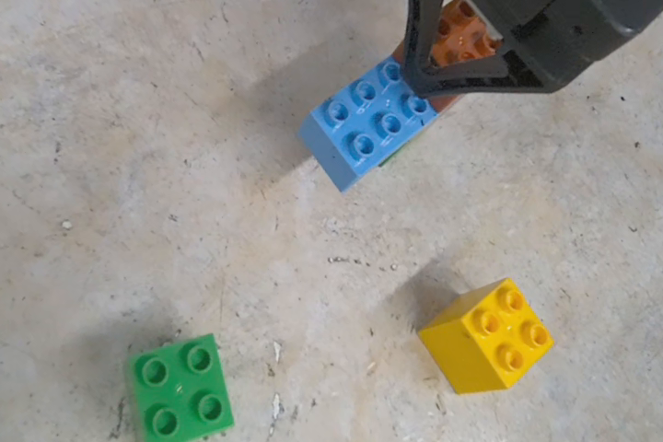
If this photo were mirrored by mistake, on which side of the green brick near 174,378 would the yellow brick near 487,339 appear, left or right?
Left
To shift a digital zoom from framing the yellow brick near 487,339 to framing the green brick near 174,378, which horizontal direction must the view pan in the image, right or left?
Left
